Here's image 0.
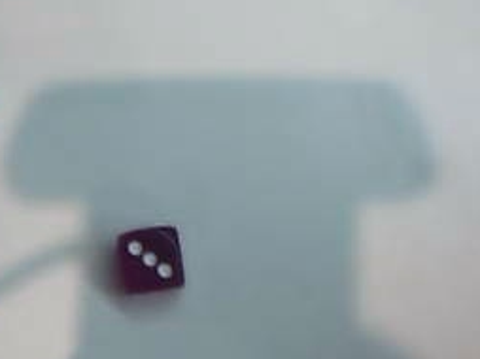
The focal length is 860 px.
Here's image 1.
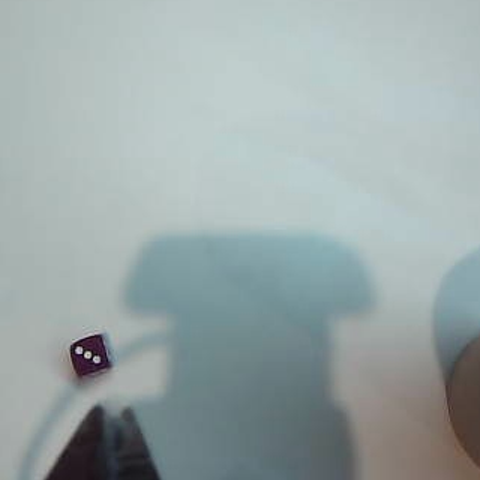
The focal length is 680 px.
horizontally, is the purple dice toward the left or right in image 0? Left
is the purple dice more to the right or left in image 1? Left
